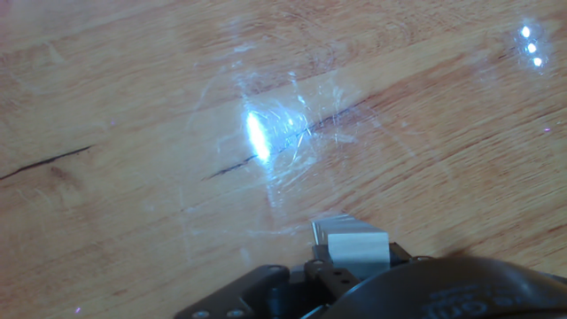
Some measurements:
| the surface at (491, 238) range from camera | 34.3 cm |
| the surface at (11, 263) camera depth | 34.4 cm |
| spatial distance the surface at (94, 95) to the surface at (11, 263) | 16.1 cm |
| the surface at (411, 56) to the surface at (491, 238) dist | 17.2 cm |
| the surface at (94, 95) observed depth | 35.6 cm |
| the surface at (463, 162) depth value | 34.9 cm |
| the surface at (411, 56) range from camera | 35.6 cm |
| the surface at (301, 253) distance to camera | 34.4 cm |
